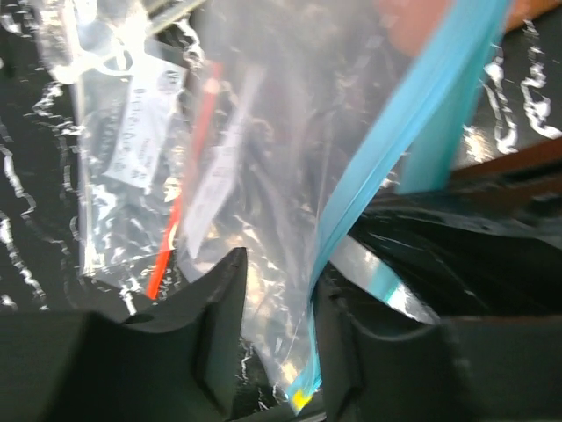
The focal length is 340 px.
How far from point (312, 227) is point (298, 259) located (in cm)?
3.9

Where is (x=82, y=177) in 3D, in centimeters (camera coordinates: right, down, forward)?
(-22.4, -4.2, 38.2)

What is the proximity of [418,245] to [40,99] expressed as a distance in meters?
0.436

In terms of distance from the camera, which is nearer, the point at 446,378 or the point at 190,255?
the point at 446,378

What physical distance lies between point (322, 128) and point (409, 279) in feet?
0.874

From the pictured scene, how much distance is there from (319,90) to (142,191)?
22.1 centimetres

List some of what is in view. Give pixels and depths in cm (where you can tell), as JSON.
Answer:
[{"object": "red strip", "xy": [166, 247], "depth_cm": 38.1}, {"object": "zipper", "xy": [395, 133], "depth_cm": 9.4}, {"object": "clear film", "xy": [290, 133]}]

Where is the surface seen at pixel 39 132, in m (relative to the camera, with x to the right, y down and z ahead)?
(-0.274, -0.092, 0.382)

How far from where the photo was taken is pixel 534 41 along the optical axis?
34.9cm

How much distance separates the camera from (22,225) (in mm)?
389

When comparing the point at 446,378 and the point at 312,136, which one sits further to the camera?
the point at 312,136

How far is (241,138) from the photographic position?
14.58 inches

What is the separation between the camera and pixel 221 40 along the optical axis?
36.5 cm

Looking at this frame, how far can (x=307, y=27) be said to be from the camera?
36.0 centimetres

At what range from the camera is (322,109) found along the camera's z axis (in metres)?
0.364

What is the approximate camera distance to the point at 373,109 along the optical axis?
36.1 cm

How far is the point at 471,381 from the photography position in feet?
0.103
